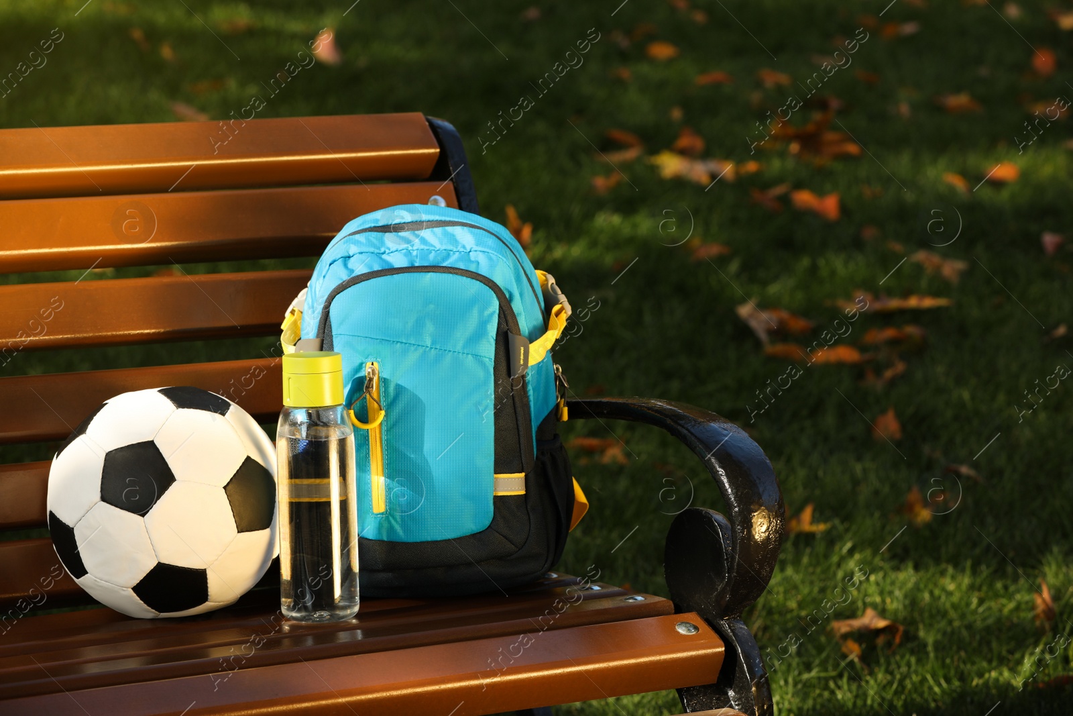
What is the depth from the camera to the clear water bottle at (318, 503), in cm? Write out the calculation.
Opposite edges: (313, 352), (320, 622)
Actual span parallel to the image plane ≈ 39.2 cm
Apparent span = √((320 - 313)² + (622 - 352)²) = 270 px
Focal length ≈ 2150 px
Depth = focal length × actual span / apparent span = 2150 × 39.2 / 270 = 312.1 cm
